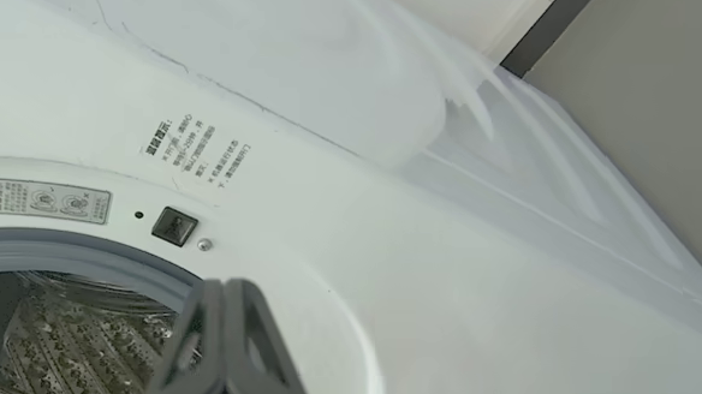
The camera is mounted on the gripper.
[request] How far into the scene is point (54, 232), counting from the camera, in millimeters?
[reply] About 336 millimeters
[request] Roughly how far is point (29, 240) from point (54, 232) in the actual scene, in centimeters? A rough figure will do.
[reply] About 2 centimeters
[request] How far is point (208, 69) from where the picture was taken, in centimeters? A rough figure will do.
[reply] About 29 centimeters
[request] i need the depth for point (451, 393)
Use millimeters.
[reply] About 439 millimeters
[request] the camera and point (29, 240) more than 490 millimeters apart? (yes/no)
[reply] No
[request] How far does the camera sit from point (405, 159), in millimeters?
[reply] About 352 millimeters
